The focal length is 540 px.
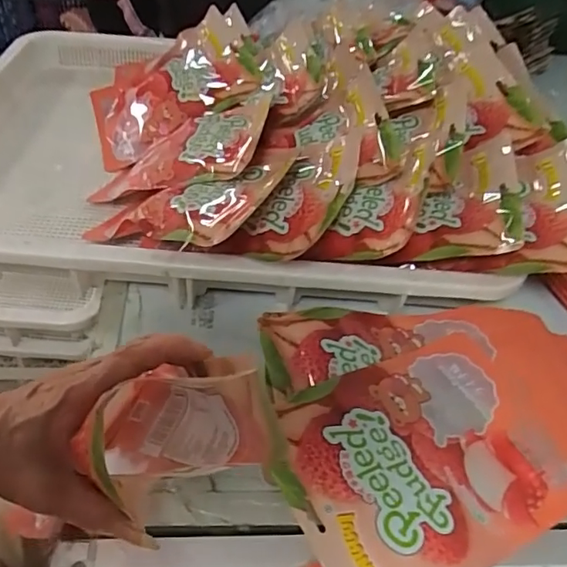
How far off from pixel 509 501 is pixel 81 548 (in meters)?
0.303

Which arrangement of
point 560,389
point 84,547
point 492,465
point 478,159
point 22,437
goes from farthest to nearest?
point 478,159
point 560,389
point 492,465
point 84,547
point 22,437

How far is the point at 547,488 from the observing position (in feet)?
1.301

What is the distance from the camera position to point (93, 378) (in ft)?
0.864

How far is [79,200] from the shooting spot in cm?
59.3

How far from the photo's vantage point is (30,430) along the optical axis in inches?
10.19

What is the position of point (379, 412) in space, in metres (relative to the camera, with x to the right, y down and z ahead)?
(0.070, 0.096, 0.401)

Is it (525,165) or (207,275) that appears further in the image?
(525,165)

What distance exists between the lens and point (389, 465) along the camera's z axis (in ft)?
1.227

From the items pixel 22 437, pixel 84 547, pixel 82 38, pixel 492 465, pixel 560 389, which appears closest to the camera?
pixel 22 437

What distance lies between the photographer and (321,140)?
55.6 cm

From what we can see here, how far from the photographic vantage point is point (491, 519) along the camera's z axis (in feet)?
1.228

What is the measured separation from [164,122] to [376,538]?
504 mm

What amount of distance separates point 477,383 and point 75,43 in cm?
75.0

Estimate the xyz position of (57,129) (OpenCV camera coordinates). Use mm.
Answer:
(-310, -210, 722)

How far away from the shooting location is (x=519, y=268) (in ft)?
1.575

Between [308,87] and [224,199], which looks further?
[308,87]

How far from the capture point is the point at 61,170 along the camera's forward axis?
2.094 ft

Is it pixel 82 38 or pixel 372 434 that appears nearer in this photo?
pixel 372 434

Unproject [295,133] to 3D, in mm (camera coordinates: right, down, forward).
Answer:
(12, -160, 586)

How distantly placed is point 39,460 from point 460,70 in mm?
574

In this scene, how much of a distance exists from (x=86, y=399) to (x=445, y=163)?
41.7cm

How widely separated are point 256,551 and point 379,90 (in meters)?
0.497
